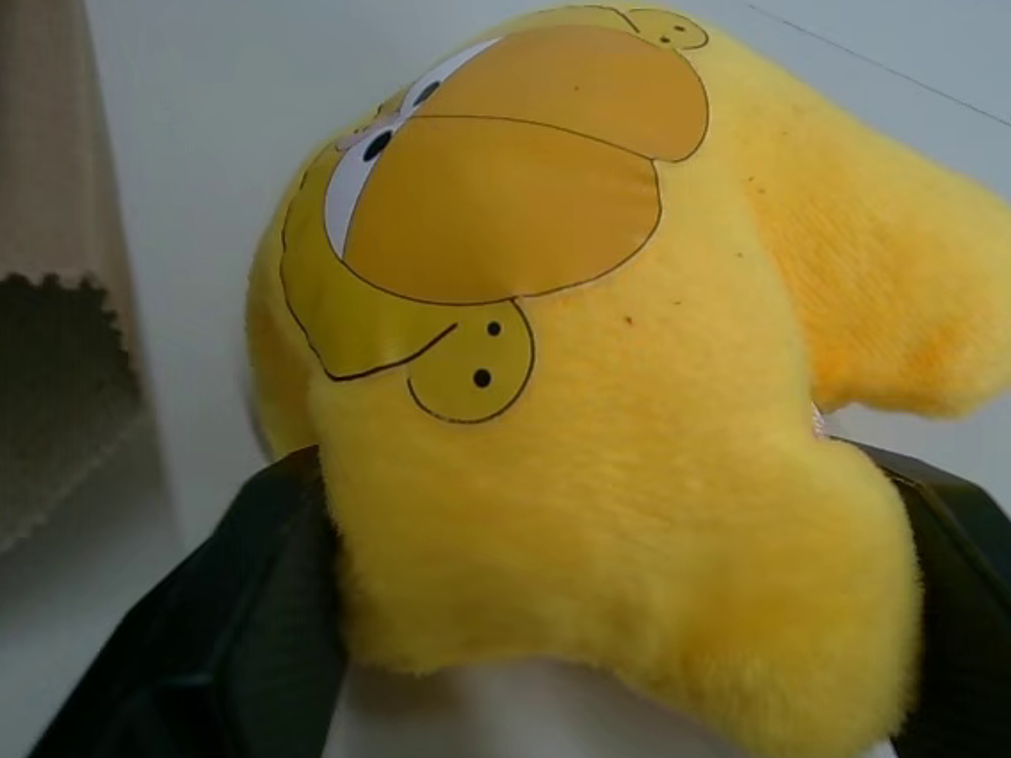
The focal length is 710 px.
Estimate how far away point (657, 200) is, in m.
0.082
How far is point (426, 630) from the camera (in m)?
0.074
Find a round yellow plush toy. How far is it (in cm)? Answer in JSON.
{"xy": [647, 411], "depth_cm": 7.4}
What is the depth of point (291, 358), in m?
0.088
